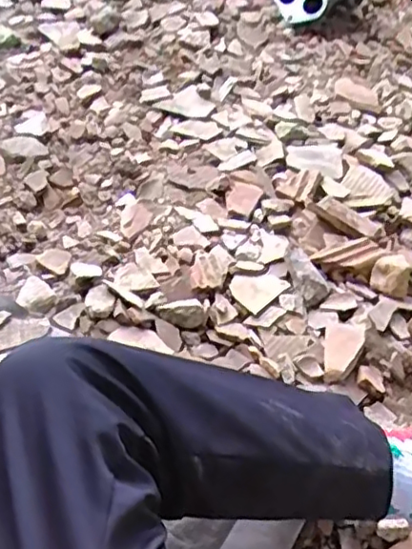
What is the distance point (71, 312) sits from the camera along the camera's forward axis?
0.755 m

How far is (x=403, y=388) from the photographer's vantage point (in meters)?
0.737

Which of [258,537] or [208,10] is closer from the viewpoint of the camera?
[258,537]

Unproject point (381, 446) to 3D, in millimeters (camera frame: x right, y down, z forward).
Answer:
(153, 150, 547)

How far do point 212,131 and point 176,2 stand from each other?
1.103 feet

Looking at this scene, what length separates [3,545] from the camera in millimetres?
394

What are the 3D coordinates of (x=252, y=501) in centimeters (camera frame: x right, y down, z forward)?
(3.9, 19.0, 51.9)

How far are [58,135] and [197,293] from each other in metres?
0.353

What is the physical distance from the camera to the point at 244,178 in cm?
92.0

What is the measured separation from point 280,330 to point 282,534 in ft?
0.821

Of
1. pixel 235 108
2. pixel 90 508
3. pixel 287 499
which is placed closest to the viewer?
pixel 90 508

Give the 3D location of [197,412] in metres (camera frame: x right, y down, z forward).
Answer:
(-0.006, 0.110, 0.502)

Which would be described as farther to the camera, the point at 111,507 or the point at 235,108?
the point at 235,108

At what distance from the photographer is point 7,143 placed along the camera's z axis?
922mm

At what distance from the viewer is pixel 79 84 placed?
1.027 metres

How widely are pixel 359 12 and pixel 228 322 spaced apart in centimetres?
73.3

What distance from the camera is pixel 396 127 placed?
1020 millimetres

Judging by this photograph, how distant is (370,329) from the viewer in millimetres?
755

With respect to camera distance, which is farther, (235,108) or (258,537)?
(235,108)

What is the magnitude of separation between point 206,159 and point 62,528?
0.667 meters

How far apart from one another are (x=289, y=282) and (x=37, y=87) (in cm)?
50.8

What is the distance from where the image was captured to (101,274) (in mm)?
790

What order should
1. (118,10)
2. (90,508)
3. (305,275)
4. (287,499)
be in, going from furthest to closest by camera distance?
(118,10) > (305,275) > (287,499) > (90,508)
